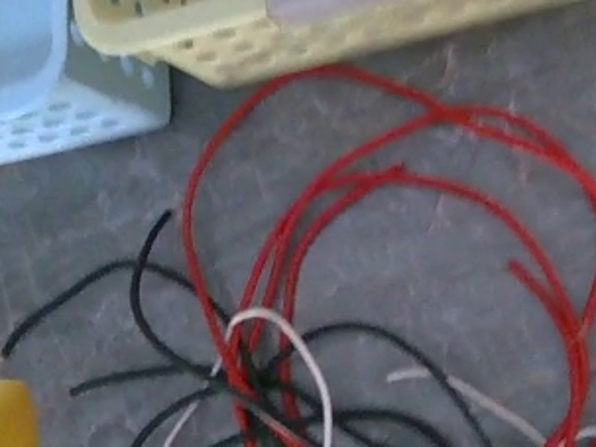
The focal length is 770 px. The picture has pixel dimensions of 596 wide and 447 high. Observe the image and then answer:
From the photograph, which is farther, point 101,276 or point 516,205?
point 101,276

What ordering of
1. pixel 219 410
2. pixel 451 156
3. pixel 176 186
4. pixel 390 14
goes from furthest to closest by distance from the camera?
pixel 176 186
pixel 219 410
pixel 451 156
pixel 390 14

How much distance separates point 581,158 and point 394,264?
0.076 m

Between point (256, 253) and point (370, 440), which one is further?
point (256, 253)

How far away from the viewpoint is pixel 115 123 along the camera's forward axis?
0.303m

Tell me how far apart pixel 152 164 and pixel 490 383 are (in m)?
0.159

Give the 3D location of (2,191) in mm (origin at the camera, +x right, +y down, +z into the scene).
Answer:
(-130, -15, 348)

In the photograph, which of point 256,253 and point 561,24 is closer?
point 561,24

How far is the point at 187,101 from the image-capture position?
32.0 centimetres

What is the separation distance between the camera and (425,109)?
0.283 m

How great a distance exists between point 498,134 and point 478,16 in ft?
0.141

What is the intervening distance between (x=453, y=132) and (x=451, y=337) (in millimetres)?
73

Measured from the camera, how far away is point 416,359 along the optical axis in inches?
10.74

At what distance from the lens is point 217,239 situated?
307mm

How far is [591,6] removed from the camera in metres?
0.265

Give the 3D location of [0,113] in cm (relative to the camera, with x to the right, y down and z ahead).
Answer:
(-9.4, -3.5, 24.6)

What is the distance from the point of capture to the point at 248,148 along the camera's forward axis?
1.008ft

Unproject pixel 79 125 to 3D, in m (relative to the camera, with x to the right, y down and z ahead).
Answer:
(-0.084, -0.038, 0.300)

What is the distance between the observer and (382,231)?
0.928 feet

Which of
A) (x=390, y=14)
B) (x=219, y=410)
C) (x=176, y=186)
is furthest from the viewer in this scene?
(x=176, y=186)

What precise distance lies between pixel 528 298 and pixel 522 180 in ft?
0.134

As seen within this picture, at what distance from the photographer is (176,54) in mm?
267

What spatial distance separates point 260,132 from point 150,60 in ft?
0.198
